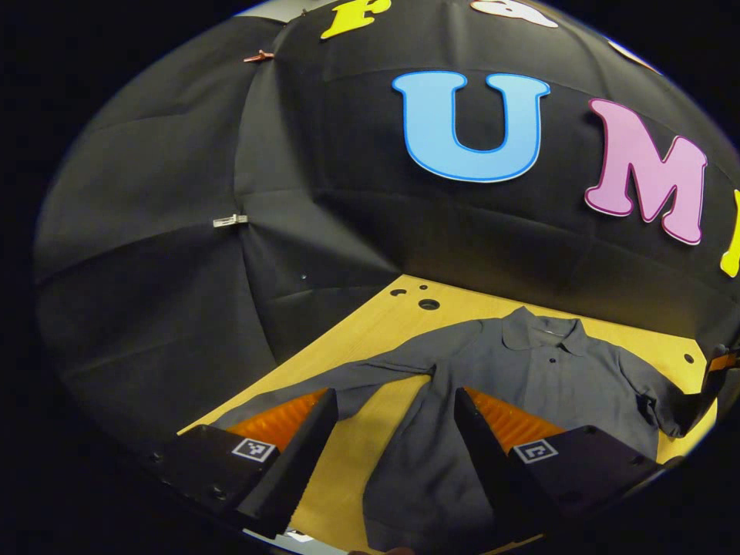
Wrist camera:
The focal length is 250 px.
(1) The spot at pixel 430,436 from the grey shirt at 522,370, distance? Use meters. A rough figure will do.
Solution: approx. 0.22 m
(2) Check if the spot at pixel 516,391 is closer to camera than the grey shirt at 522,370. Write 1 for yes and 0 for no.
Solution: 1
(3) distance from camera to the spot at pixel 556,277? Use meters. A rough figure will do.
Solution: approx. 0.47 m
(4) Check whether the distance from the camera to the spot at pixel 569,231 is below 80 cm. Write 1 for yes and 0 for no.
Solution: 1
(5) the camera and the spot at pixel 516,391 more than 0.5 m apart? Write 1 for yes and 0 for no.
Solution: 0
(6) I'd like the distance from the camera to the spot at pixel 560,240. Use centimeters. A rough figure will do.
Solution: approx. 41 cm
